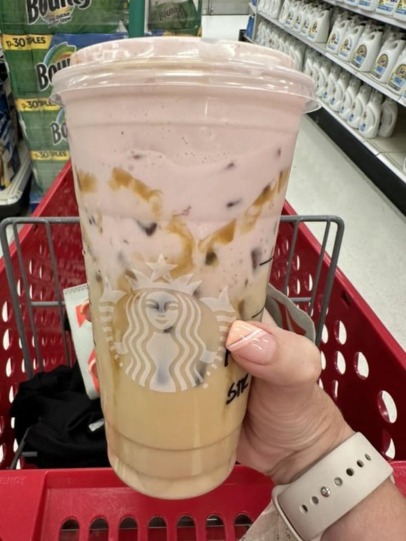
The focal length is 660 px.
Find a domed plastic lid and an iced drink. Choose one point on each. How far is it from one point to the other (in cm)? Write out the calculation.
Domed plastic lid: at (183, 67), depth ≈ 24.1 cm
Iced drink: at (178, 237), depth ≈ 25.6 cm
Gap across the image ≈ 6.2 cm
Depth gap = 25.6 − 24.1 = 1.5 cm
Total distance = √(gap across the image² + depth gap²) = √(6.2² + 1.5²) = 6.4 cm
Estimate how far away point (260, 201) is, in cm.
26.3
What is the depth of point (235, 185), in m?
0.254
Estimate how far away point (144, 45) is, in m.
0.250
